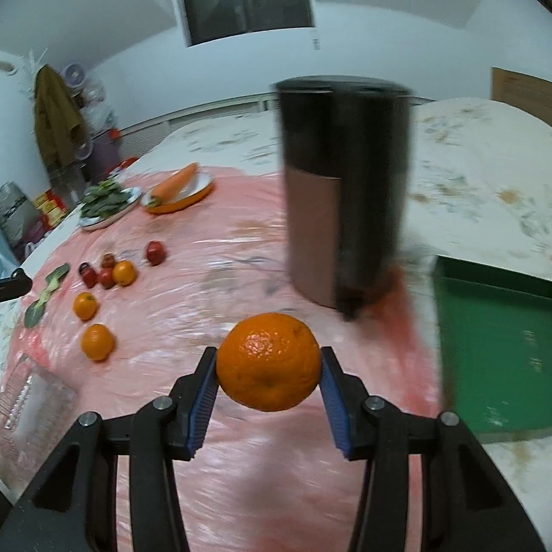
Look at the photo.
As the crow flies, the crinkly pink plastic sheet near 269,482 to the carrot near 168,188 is 53 centimetres.
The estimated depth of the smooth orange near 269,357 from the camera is 10 centimetres.
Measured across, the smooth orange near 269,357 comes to 4 centimetres.
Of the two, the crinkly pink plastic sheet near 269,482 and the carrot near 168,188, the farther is the carrot.
